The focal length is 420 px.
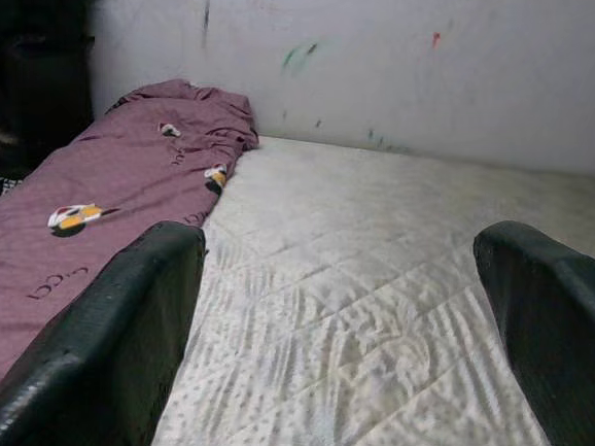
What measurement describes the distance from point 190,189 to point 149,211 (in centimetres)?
12.9

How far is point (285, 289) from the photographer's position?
73.6 centimetres

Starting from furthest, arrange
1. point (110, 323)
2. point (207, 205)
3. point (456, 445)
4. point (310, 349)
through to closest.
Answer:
1. point (207, 205)
2. point (310, 349)
3. point (456, 445)
4. point (110, 323)

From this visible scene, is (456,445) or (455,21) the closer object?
(456,445)

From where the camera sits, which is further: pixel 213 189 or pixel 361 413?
pixel 213 189

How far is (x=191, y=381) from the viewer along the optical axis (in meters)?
0.559

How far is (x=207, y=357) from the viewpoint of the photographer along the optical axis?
594 mm

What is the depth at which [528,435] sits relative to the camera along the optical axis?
53.2cm

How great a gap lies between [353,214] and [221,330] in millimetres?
469

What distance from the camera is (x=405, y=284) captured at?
0.779 meters

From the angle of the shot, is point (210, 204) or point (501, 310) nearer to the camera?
point (501, 310)

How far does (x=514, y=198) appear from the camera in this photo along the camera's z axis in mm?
1187

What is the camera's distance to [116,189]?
0.941m

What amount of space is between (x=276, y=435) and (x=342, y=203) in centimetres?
63.2

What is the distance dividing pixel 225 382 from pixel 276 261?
0.937 feet

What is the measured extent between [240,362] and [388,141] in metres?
1.034

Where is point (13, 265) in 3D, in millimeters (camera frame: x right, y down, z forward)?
(-465, 69, 702)

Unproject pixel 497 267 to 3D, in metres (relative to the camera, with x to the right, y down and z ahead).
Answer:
(0.045, 0.010, 0.093)

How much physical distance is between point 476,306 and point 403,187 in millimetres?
491

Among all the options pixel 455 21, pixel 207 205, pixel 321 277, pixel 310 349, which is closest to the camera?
pixel 310 349

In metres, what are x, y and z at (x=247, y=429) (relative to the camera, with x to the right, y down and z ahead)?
(-0.059, 0.245, 0.508)

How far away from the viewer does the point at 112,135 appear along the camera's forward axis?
1135 mm

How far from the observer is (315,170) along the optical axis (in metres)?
1.213
